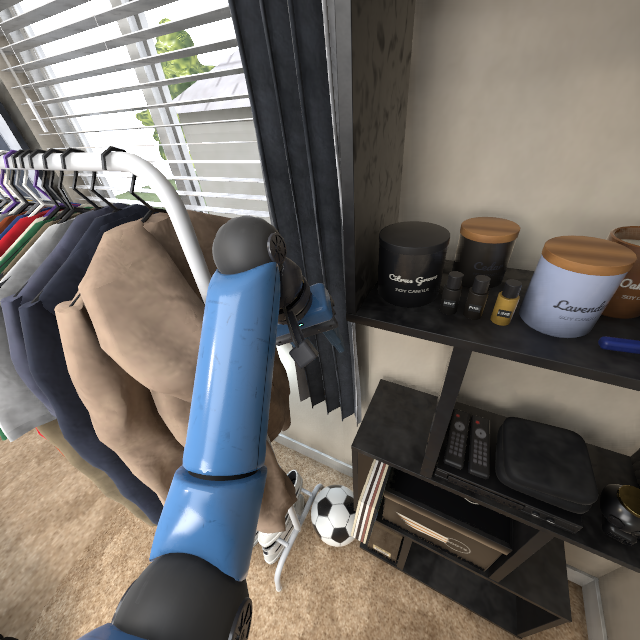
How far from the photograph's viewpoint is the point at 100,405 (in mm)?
471

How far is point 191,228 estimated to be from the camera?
0.424 metres

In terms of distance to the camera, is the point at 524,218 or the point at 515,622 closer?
the point at 524,218

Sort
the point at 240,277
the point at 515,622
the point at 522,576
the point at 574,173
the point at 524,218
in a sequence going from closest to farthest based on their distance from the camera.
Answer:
the point at 240,277 → the point at 574,173 → the point at 524,218 → the point at 522,576 → the point at 515,622

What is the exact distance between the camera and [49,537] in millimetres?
1365

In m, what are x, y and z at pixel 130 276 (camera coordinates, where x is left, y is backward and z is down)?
(0.280, -0.431, -0.064)

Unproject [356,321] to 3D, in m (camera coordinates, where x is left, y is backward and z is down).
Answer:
(-0.061, -0.484, 0.002)

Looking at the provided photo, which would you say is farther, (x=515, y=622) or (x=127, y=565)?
(x=127, y=565)

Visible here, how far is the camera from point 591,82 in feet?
1.286

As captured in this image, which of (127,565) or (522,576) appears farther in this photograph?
(127,565)

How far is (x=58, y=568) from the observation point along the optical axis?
4.159 feet

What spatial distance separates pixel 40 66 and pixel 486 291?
1.400 metres

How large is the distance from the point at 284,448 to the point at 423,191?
4.829 feet

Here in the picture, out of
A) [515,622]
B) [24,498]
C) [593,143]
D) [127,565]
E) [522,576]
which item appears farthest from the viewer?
[24,498]

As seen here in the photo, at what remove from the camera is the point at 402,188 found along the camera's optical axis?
57.8 cm

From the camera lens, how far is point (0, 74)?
3.059ft

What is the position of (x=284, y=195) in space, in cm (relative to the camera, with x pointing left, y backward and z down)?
(7.7, -63.5, -27.1)

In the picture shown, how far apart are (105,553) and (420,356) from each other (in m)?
1.621

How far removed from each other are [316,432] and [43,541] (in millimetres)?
1361

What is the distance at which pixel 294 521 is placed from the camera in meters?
1.118

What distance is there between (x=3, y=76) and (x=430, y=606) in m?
2.332

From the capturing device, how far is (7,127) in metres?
0.945

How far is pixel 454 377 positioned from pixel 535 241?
11.79 inches
